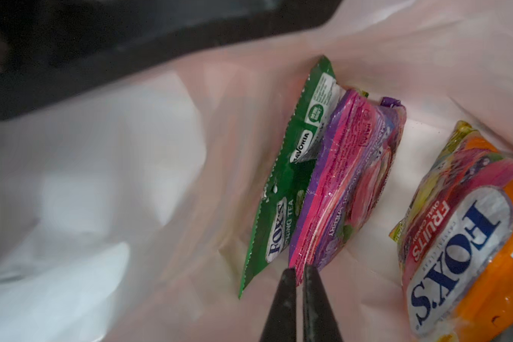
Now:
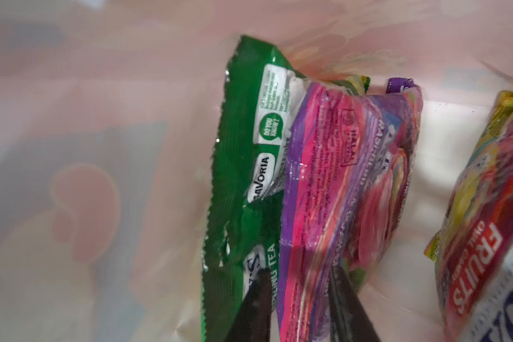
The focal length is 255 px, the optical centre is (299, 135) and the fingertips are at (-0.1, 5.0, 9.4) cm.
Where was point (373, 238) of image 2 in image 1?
[361, 207]
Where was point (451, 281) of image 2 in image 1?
[412, 242]
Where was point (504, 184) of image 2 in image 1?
[454, 178]
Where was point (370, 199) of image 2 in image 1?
[365, 176]
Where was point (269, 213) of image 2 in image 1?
[297, 175]
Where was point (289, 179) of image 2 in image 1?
[322, 149]
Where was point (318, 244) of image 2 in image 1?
[333, 196]
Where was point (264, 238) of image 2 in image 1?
[289, 193]
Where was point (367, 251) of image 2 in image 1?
[356, 215]
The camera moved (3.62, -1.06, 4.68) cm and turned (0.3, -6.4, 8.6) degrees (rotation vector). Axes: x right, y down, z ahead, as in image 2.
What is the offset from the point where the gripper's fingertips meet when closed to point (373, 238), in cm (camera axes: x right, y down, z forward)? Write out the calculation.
In image 1: (361, 207)
Lens distortion: small
Without the rotation = (361, 207) rotated by (-0.3, 6.4, -8.6) degrees = (403, 198)
Disparity in y = 198 − 238 = -40 px
Pixels from centre = 198 − 135 = 63 px
Depth = (focal length × move down − pixels from centre × move ahead) / disparity = (255 × (-1.06) − 63 × 4.68) / (-40) = (-270.3 − 294.84) / (-40) = -565.14 / (-40) = 14.1 cm
Right of the camera ≈ 4.1 cm
Down from the camera ≈ 5.3 cm
Offset = (right, down, depth) − fingertips = (4.1, 5.3, 14.1) − (-0.1, 5.0, 9.4) = (4.2, 0.3, 4.7) cm
Would closing now pinch that exact spot? no
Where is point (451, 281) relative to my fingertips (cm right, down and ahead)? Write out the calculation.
In image 1: (412, 242)
Lens distortion: small
Without the rotation = (412, 242) rotated by (-0.3, 6.4, -8.6) degrees = (464, 229)
Disparity in y = 229 − 281 = -52 px
Pixels from centre = 229 − 135 = 94 px
Depth = (focal length × move down − pixels from centre × move ahead) / disparity = (255 × (-1.06) − 94 × 4.68) / (-52) = (-270.3 − 439.92) / (-52) = -710.22 / (-52) = 13.7 cm
Right of the camera ≈ 8.2 cm
Down from the camera ≈ 7.3 cm
Offset = (right, down, depth) − fingertips = (8.2, 7.3, 13.7) − (-0.1, 5.0, 9.4) = (8.3, 2.3, 4.3) cm
Would closing now pinch that exact spot? no
